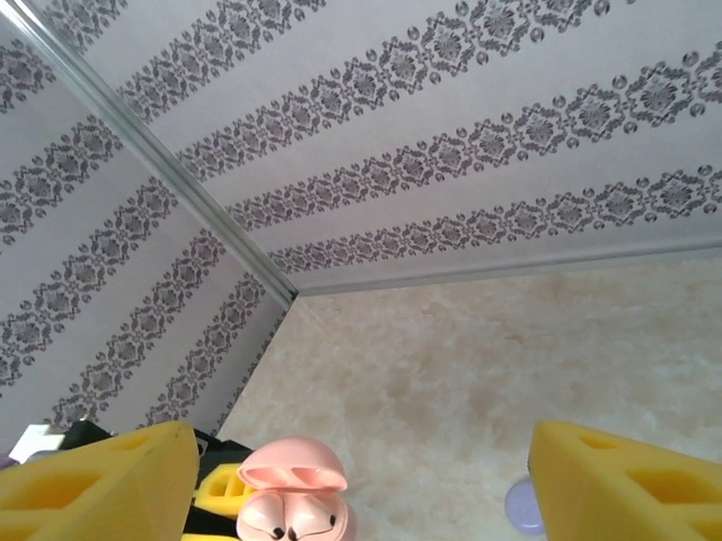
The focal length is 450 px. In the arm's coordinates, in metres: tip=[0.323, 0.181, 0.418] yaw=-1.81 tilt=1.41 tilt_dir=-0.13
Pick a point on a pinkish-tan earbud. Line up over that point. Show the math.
Pinkish-tan earbud: pixel (262, 513)
Going straight down, the gripper lands: below the image
Gap right in the image ≈ -0.083 m
Gap up in the image ≈ 0.028 m
Image right, in the arm's axes = (cos(yaw), sin(yaw)) = (cos(-1.81), sin(-1.81)) = (-0.237, -0.972)
Image up, in the arm's axes = (-sin(yaw), cos(yaw)) = (0.972, -0.237)
Move = gap right * image right + gap up * image up = -0.083 * (-0.237, -0.972) + 0.028 * (0.972, -0.237) = (0.047, 0.074) m
Target = tip + move = (0.323, 0.181) + (0.047, 0.074) = (0.370, 0.255) m
Distance to move = sqrt(0.047^2 + 0.074^2) = 0.088 m
Lined up before the move (within 0.02 m)? 0.088 >= 0.02, so no
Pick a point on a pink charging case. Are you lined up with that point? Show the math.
Pink charging case: pixel (297, 476)
Going straight down, the gripper lands: below the image
Gap right in the image ≈ -0.068 m
Gap up in the image ≈ 0.039 m
Image right, in the arm's axes = (cos(yaw), sin(yaw)) = (cos(-1.81), sin(-1.81)) = (-0.237, -0.972)
Image up, in the arm's axes = (-sin(yaw), cos(yaw)) = (0.972, -0.237)
Move = gap right * image right + gap up * image up = -0.068 * (-0.237, -0.972) + 0.039 * (0.972, -0.237) = (0.054, 0.057) m
Target = tip + move = (0.323, 0.181) + (0.054, 0.057) = (0.377, 0.238) m
Distance to move = sqrt(0.054^2 + 0.057^2) = 0.079 m
Lined up (within 0.02 m)? 0.079 >= 0.02, so no
